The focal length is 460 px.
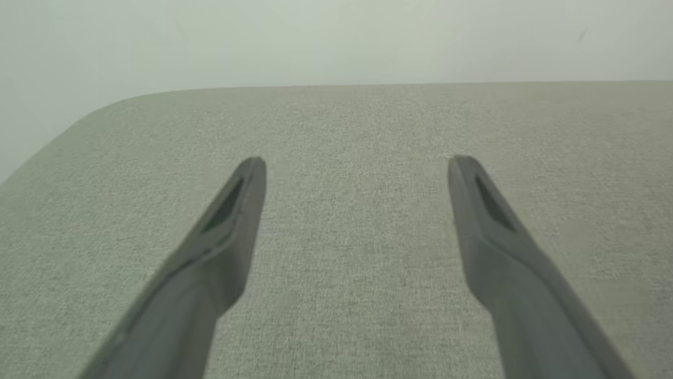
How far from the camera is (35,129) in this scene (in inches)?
29.46

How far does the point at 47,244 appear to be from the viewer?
0.992 ft

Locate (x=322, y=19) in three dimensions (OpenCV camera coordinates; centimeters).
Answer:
(-1.8, -23.6, 61.5)

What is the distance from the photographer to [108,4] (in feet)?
2.047

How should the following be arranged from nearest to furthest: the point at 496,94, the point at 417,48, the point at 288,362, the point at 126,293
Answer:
the point at 288,362 → the point at 126,293 → the point at 496,94 → the point at 417,48

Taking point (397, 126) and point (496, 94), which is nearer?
point (397, 126)

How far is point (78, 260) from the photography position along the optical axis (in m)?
0.287

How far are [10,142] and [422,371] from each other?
0.823 meters

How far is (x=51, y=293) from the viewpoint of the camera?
0.268 meters

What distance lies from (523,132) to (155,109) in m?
0.355

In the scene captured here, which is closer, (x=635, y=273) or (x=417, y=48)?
(x=635, y=273)

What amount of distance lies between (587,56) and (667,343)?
51.9cm

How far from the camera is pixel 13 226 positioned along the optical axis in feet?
1.070

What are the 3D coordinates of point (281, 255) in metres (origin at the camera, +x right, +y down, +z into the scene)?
(-0.032, 0.039, 0.276)

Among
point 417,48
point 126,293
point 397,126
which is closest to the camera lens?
point 126,293

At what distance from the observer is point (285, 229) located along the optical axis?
11.52 inches

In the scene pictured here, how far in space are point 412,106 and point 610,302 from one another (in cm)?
24.1

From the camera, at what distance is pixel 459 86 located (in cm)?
45.5

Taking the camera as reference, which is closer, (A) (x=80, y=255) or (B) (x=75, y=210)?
(A) (x=80, y=255)

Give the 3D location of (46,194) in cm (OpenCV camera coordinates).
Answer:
(-22.5, 0.3, 35.6)

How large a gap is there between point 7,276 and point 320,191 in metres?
0.201

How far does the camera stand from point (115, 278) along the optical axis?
27.2cm

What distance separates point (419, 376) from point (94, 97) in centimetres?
68.4
